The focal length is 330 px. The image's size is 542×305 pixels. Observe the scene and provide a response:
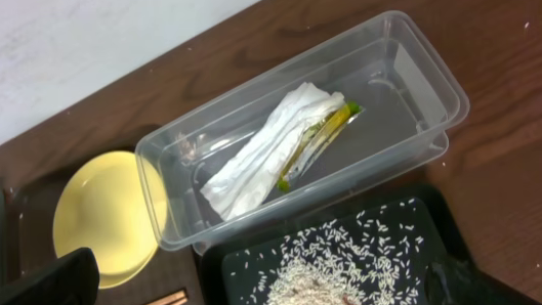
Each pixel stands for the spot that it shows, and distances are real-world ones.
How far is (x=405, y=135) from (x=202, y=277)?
295 millimetres

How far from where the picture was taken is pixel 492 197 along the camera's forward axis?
356 millimetres

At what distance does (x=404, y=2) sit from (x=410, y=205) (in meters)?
0.269

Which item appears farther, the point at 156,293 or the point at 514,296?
the point at 156,293

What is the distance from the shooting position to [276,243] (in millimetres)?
396

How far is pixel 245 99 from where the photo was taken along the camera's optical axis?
380mm

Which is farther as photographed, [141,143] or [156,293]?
[156,293]

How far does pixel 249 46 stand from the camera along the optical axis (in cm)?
49.0

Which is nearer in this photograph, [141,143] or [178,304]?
[141,143]

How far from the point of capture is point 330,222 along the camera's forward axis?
386mm

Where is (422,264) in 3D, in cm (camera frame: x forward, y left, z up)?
(35.2, -15.8, -11.8)

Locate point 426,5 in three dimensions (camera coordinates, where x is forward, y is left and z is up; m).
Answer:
(0.438, -0.201, 0.190)

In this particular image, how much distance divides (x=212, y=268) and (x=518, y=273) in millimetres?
323

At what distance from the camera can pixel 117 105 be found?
52.4 centimetres

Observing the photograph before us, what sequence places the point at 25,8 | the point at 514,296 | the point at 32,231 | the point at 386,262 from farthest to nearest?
1. the point at 32,231
2. the point at 25,8
3. the point at 386,262
4. the point at 514,296

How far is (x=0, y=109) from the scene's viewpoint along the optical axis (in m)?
0.500

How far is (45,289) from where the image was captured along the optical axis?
0.249ft

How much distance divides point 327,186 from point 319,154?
2.71 inches

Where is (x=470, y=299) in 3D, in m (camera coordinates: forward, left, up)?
(0.072, -0.043, -0.031)

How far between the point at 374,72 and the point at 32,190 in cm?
54.8

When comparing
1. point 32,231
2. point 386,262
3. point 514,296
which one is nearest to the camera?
point 514,296

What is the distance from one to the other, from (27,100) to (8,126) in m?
0.074

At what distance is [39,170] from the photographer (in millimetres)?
527
